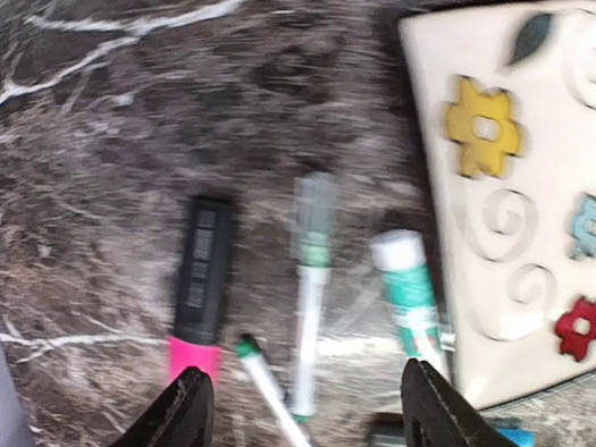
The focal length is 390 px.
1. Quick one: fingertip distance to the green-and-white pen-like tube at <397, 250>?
8.8 cm.
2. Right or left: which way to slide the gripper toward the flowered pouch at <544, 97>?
Right, that's it.
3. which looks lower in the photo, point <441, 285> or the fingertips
The fingertips are lower in the photo.
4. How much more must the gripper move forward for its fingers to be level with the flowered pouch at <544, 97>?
Looks like 10.4 cm.
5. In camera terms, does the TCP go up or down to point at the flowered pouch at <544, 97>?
Up.
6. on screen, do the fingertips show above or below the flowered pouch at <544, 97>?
In the picture, the fingertips are below the flowered pouch at <544, 97>.
